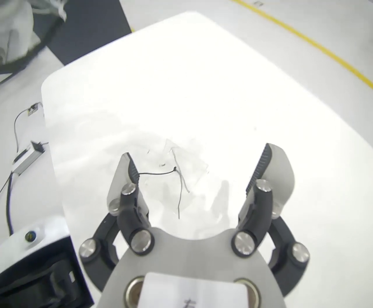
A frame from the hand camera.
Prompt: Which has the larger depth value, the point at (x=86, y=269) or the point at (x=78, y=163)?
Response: point at (x=78, y=163)

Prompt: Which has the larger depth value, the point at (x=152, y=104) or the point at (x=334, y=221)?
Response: point at (x=152, y=104)

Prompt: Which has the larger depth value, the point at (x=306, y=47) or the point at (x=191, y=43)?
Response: point at (x=306, y=47)

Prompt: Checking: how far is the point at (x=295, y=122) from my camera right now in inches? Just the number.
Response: 11.2

